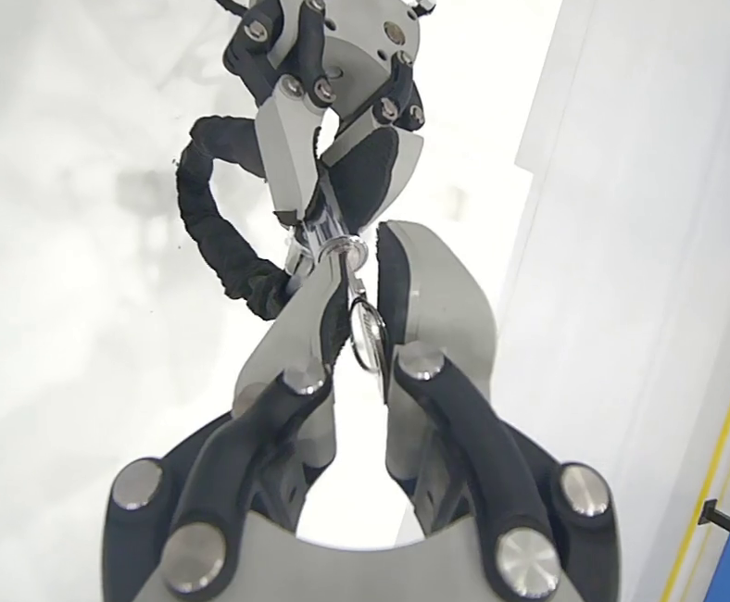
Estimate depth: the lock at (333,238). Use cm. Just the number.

15.4

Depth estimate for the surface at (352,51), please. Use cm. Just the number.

17.4

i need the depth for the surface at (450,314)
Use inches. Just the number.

3.9

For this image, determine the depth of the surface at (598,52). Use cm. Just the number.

137.2

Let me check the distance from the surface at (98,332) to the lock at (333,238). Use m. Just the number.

0.360

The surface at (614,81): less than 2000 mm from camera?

Yes.

